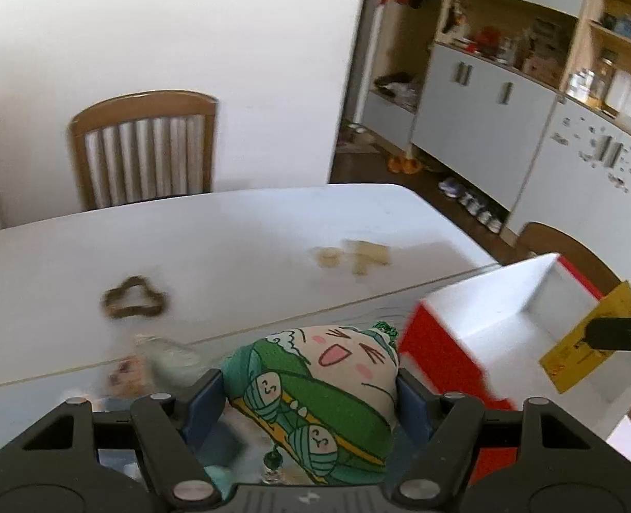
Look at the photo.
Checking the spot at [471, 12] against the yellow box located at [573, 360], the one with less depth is the yellow box located at [573, 360].
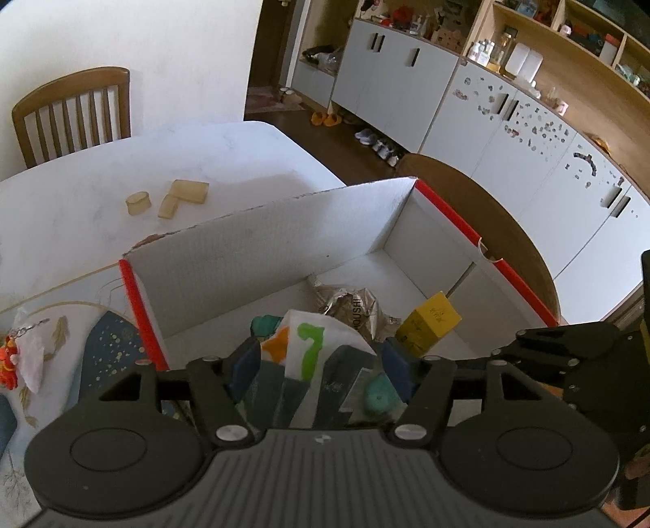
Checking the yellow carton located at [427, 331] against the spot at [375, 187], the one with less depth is the yellow carton located at [427, 331].
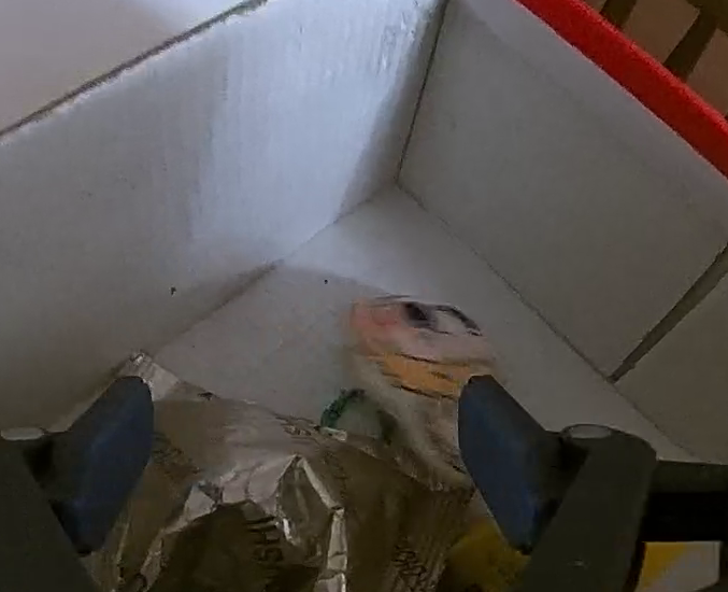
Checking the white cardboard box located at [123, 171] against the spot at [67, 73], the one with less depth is the white cardboard box located at [123, 171].
